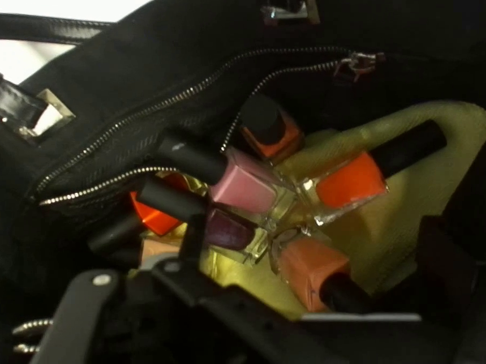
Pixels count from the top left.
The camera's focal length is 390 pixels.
how long the long black cap at 421,142 in real life
Tell me briefly.
Answer: Estimated 37 mm.
How wide is the long black cap at 421,142 where the fingers would close on it? Answer in a sentence.
Answer: My estimate is 17 mm.
How far back from the lens is the long black cap at 421,142? Tell me briefly.
Answer: 208 mm.
